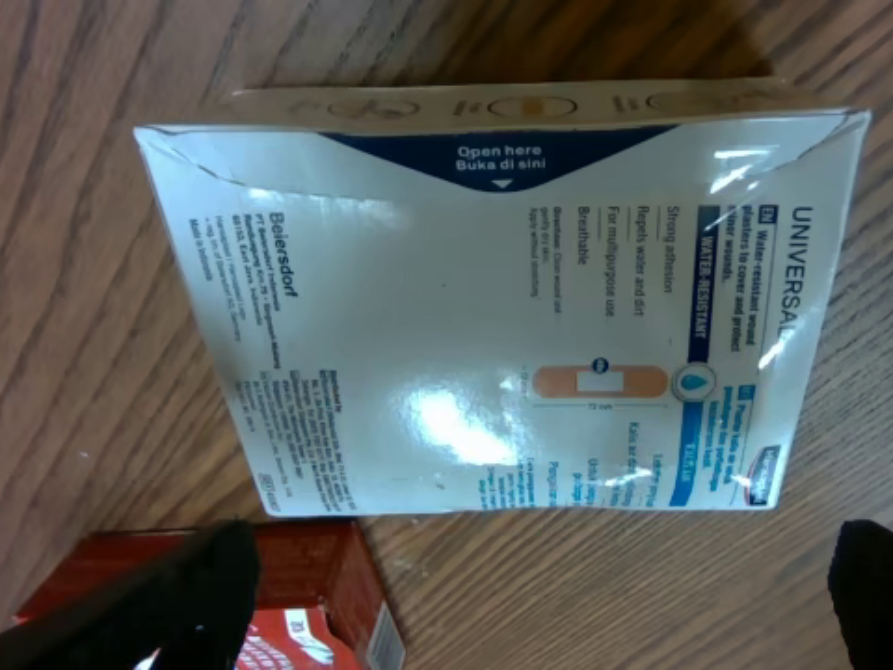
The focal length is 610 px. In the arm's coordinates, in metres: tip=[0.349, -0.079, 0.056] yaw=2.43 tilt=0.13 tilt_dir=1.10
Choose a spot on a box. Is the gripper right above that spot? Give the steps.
Box: at (510, 268)
Spot straight below the gripper: (532, 453)
Gap right in the picture ≈ -0.004 m
Gap up in the picture ≈ 0.036 m
Picture right, in the arm's axes = (cos(yaw), sin(yaw)) = (cos(2.43), sin(2.43)) = (-0.757, 0.653)
Picture up, in the arm's axes = (-sin(yaw), cos(yaw)) = (-0.653, -0.757)
Move = gap right × picture right + gap up × picture up = -0.004 × (-0.757, 0.653) + 0.036 × (-0.653, -0.757) = (-0.020, -0.030) m
New position = tip + move = (0.349, -0.079) + (-0.020, -0.030) = (0.329, -0.109) m
Length of the move = √((-0.020)² + (-0.030)²) = 0.036 m
Lined up (within 0.02 m)? 0.036 ≥ 0.02, so no
